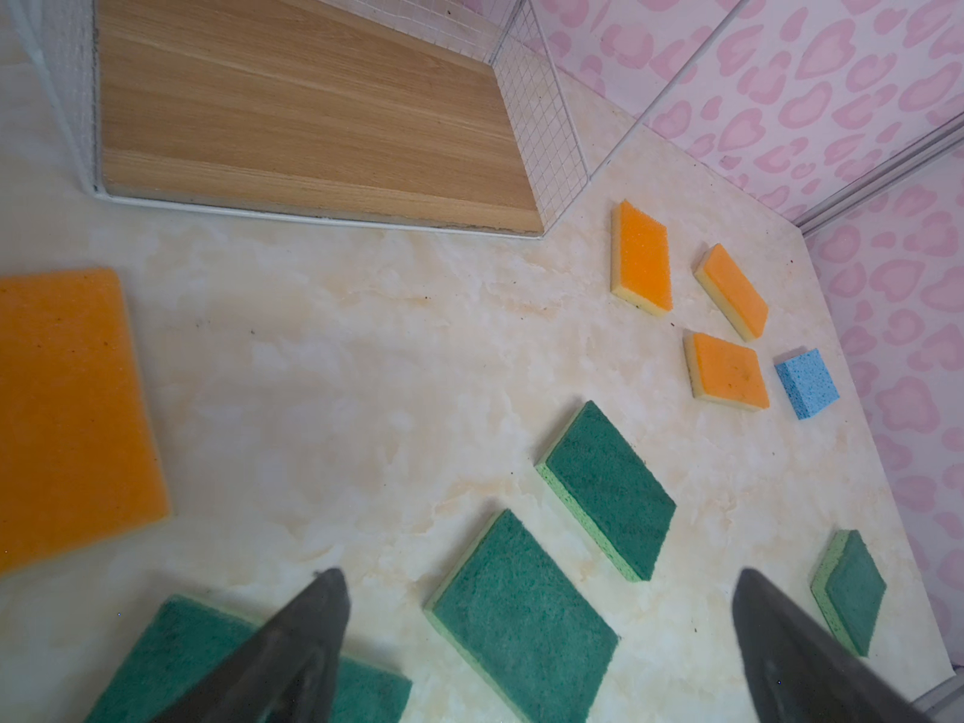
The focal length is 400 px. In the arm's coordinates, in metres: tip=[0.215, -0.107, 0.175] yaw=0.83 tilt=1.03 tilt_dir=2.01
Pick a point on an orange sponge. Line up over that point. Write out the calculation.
Orange sponge: pixel (56, 414)
Where the gripper would land: (365, 582)
Offset right in the image ≈ -0.138 m
Offset up in the image ≈ 0.062 m
Image right, in the arm's axes = (cos(yaw), sin(yaw)) = (cos(0.83), sin(0.83)) = (0.675, 0.738)
Image up, in the arm's axes = (-sin(yaw), cos(yaw)) = (-0.738, 0.675)
Move = offset right × image right + offset up × image up = -0.138 × (0.675, 0.738) + 0.062 × (-0.738, 0.675) = (-0.139, -0.060) m
New position = tip + move = (0.215, -0.107) + (-0.139, -0.060) = (0.076, -0.167) m
Length of the move = √((-0.139)² + (-0.060)²) = 0.151 m
Lined up to begin with (within 0.02 m)? 0.151 ≥ 0.02, so no
